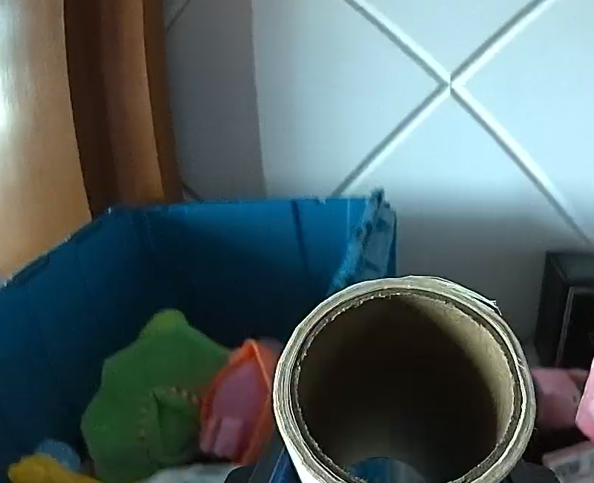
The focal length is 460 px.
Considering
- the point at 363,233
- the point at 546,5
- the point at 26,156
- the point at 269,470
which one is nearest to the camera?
the point at 269,470

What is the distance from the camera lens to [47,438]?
0.446 meters

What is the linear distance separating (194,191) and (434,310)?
747 mm

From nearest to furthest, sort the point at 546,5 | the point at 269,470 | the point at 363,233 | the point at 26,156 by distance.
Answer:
the point at 269,470 < the point at 363,233 < the point at 546,5 < the point at 26,156

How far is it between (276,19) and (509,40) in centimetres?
35.3

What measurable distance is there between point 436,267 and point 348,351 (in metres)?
0.677

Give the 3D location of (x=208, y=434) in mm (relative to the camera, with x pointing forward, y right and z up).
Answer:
(417, -93, -184)

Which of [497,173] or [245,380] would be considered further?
[497,173]

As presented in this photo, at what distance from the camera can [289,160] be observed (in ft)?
2.419

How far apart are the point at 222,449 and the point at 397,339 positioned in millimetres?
363

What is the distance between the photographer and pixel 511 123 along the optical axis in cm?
62.5

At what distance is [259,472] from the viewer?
0.286ft

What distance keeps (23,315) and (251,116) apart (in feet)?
1.492

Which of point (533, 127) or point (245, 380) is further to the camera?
point (533, 127)

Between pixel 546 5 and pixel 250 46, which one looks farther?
pixel 250 46

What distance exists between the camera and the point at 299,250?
62.1 centimetres

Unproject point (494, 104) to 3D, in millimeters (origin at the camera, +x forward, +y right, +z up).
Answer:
(623, 285, 215)

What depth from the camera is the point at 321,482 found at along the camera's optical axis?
0.223 ft

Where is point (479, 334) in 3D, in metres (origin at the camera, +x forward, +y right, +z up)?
(0.081, 0.034, -0.018)

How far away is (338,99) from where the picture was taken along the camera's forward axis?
26.93 inches

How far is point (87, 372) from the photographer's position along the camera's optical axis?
0.538 meters

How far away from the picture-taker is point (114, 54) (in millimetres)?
630

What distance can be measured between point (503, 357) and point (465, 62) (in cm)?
64.6
